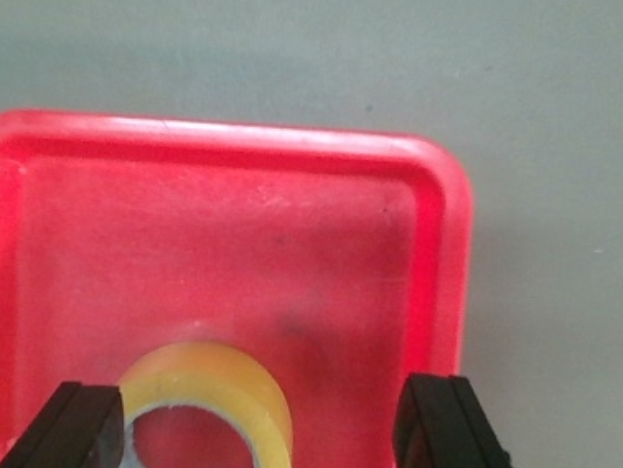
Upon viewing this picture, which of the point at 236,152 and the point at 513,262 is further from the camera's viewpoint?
the point at 513,262

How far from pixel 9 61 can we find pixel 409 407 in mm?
284

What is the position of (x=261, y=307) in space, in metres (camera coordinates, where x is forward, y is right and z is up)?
(0.359, -0.028, -0.040)

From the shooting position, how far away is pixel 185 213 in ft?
1.151

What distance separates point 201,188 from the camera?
349 mm

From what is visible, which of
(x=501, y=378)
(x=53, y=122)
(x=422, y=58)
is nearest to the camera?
(x=53, y=122)

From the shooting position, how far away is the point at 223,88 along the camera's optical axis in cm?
34.3

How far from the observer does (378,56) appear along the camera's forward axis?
0.341 m

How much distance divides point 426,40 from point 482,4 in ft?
0.118

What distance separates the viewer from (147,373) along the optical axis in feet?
1.063

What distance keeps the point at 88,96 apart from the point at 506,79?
0.750 feet

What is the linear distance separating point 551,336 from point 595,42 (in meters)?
0.165

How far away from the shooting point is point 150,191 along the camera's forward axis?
13.73 inches

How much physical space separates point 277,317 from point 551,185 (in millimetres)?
168

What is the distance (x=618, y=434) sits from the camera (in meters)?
0.373

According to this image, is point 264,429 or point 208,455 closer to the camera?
point 264,429

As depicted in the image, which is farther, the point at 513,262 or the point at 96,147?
the point at 513,262

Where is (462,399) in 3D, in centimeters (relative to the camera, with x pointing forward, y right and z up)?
(19.0, 4.4, -4.8)

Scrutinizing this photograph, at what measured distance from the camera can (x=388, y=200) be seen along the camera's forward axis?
1.147 ft

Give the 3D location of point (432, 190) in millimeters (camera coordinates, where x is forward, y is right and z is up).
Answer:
(330, 62, 23)

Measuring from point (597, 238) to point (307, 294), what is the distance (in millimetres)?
164

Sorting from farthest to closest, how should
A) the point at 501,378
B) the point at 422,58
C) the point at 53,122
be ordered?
the point at 501,378
the point at 422,58
the point at 53,122

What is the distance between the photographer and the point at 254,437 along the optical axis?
32.2 cm
